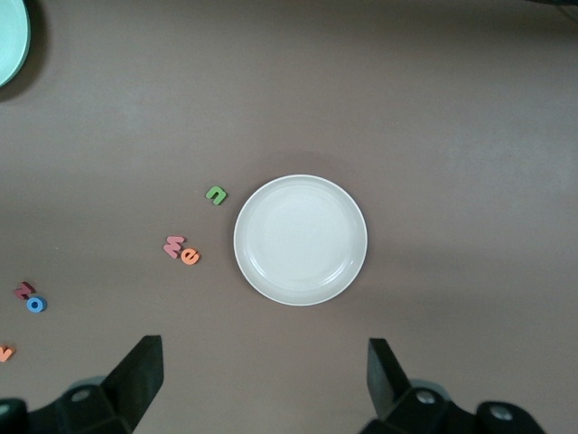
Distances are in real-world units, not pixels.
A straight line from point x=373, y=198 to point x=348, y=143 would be 0.092 m long.
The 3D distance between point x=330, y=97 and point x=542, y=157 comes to 0.337 m.
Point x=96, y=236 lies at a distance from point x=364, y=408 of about 0.518 m.
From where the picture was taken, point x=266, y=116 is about 0.518 m away.
